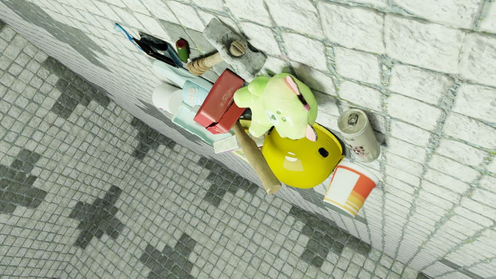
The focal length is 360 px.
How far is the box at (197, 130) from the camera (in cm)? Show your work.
Opposite edges: (179, 106), (229, 136)
Physical size ≈ 18.4 cm
Apparent size = √((229 - 179)² + (136 - 106)²) = 58 px
Distance = focal length × physical size / apparent size = 360 × 18.4 / 58 = 114.2 cm
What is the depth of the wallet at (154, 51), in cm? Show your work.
Opposite edges: (133, 38), (181, 61)
Physical size ≈ 13.7 cm
Apparent size = √((181 - 133)² + (61 - 38)²) = 53 px
Distance = focal length × physical size / apparent size = 360 × 13.7 / 53 = 93.1 cm
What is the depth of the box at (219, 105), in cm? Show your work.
Opposite edges: (242, 78), (206, 129)
Physical size ≈ 15.0 cm
Apparent size = √((242 - 206)² + (129 - 78)²) = 62 px
Distance = focal length × physical size / apparent size = 360 × 15.0 / 62 = 87.1 cm
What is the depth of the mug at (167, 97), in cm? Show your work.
Opposite edges: (153, 90), (181, 104)
Physical size ≈ 11.0 cm
Apparent size = √((181 - 153)² + (104 - 90)²) = 31 px
Distance = focal length × physical size / apparent size = 360 × 11.0 / 31 = 127.7 cm
